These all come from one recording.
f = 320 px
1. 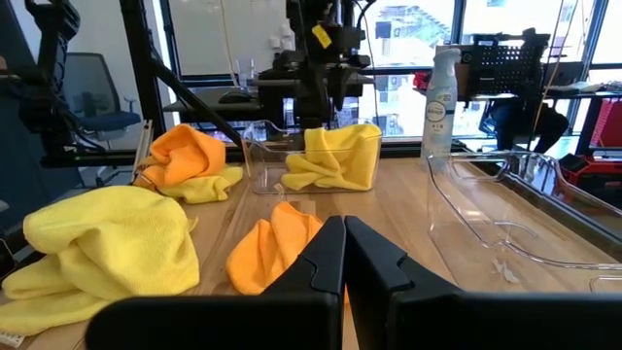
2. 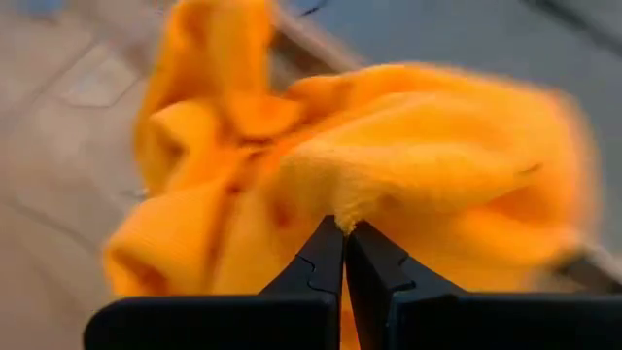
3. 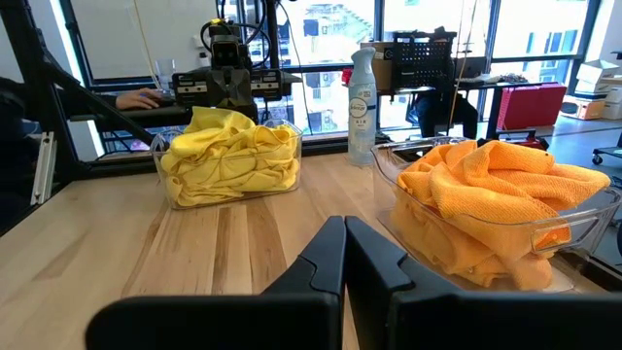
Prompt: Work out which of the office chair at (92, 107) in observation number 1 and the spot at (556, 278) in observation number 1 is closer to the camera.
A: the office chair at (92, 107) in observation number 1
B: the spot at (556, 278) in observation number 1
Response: B: the spot at (556, 278) in observation number 1

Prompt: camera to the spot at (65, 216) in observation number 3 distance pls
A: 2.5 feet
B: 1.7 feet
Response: B: 1.7 feet

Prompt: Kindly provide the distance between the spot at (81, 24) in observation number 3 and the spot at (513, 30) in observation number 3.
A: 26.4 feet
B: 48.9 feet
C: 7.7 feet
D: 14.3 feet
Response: D: 14.3 feet

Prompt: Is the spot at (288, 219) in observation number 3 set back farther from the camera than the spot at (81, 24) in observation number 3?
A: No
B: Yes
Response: A: No

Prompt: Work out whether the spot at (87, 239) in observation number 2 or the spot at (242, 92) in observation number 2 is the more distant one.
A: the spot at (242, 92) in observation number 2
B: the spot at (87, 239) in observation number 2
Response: B: the spot at (87, 239) in observation number 2

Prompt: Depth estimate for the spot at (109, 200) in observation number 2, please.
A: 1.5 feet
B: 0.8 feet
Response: B: 0.8 feet

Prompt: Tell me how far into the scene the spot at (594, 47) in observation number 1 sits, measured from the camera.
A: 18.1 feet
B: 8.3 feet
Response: B: 8.3 feet

